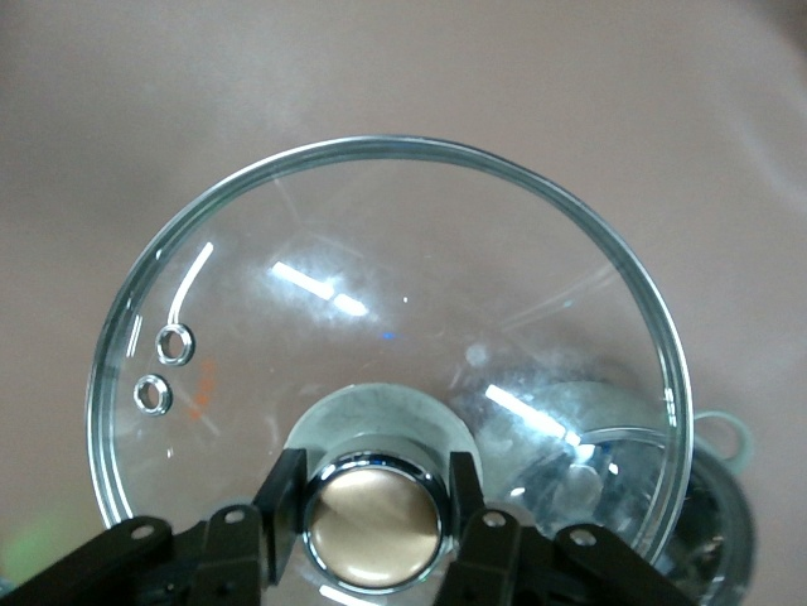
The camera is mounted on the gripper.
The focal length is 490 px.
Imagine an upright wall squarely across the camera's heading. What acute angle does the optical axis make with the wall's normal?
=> Around 82°
